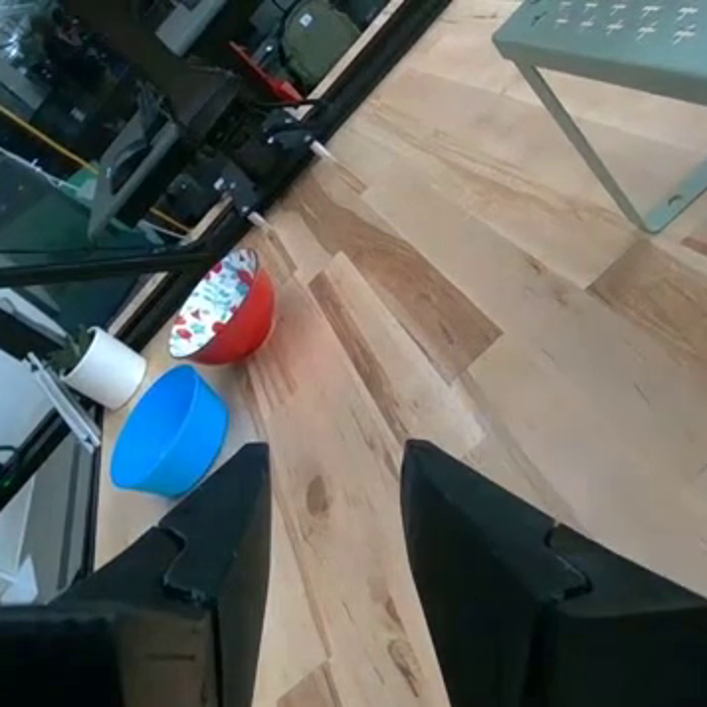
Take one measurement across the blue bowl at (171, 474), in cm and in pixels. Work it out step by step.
True span: about 10.5 cm
Opposite edges: (145, 490), (201, 377)
Span in pixels = sqrt((201 - 145)^2 + (490 - 377)^2) = 126 px
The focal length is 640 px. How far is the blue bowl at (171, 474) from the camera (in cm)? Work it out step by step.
Depth = focal length * true span / span in pixels = 640 * 10.5 / 126 = 53.3 cm
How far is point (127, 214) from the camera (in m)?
1.257
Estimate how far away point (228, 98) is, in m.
0.685
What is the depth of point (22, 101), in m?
3.300
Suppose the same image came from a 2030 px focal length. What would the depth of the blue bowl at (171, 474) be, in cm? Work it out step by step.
Depth = focal length * true span / span in pixels = 2030 * 10.5 / 126 = 169.2 cm
